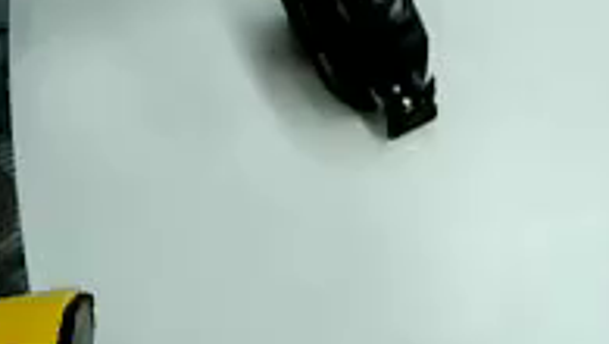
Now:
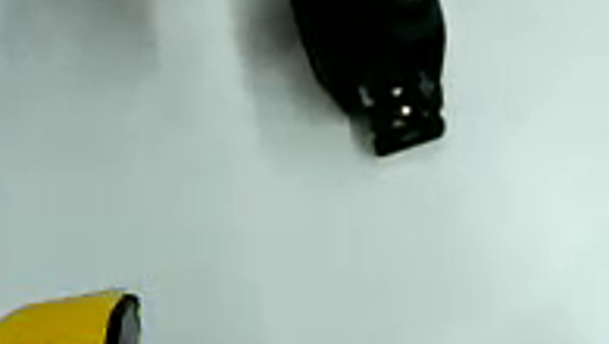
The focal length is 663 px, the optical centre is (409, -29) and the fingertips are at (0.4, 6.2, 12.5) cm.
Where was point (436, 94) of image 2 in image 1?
[429, 85]
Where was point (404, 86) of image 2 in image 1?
[401, 83]
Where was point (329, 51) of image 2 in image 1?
[342, 64]
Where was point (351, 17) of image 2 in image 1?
[361, 34]
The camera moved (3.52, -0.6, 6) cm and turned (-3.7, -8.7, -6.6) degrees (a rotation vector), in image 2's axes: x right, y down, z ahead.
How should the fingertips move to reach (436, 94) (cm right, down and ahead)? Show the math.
Match in image 1: (429, 85)
Lens distortion: small
Corrected for the turn = (429, 85) rotated by (3.7, 8.7, 6.6) degrees = (519, 50)
Disparity in x = 519 - 436 = 83 px
Pixels from centre = 519 - 409 = 110 px
Depth = (focal length * move right - pixels from centre * move ahead) / disparity = (663 * 3.52 - 110 * 6) / 83 = (2333.76 - 660) / 83 = 1673.76 / 83 = 20.2 cm
Right of the camera = (x - centre x) * depth / focal length = (436 - 409) * 20.2 / 663 = 0.8 cm
Down from the camera = (y - centre y) * depth / focal length = (94 - (-29)) * 20.2 / 663 = 3.7 cm
From the fingertips = (right, down, depth) - fingertips = (0.8, 3.7, 20.2) - (0.4, 6.2, 12.5) = (0.4, -2.5, 7.7) cm
If I closed now, would that point be between the fingertips? no
